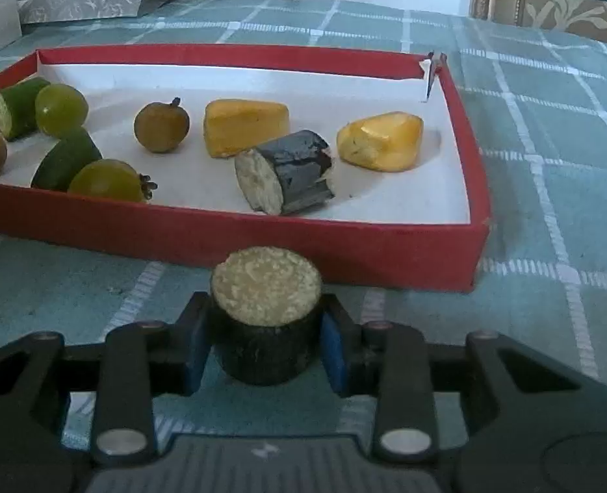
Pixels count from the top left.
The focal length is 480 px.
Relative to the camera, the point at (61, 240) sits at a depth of 7.9 in.
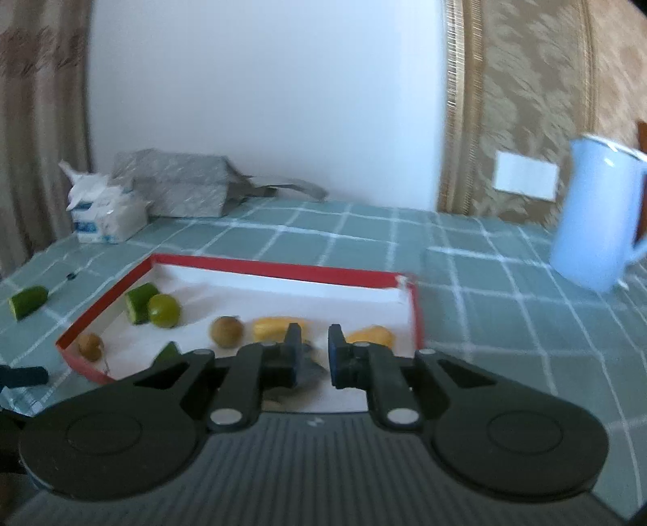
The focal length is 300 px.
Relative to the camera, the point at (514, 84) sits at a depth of 18.6 in.
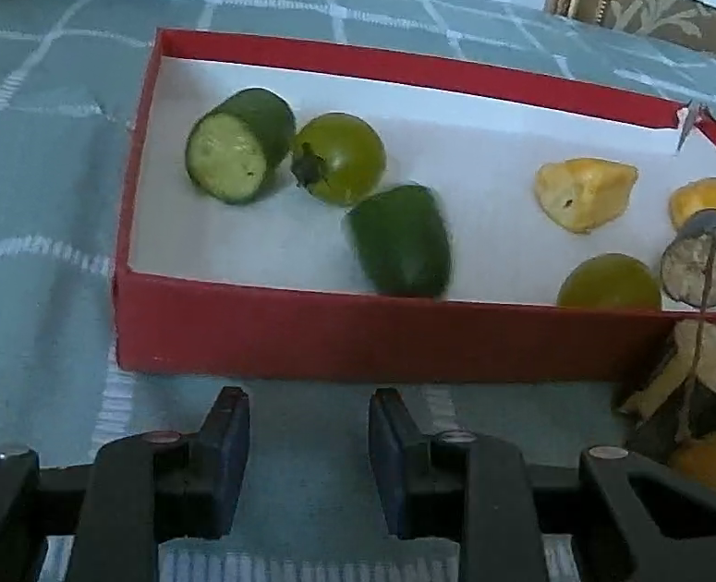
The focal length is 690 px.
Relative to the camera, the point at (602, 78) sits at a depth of 19.9 in.
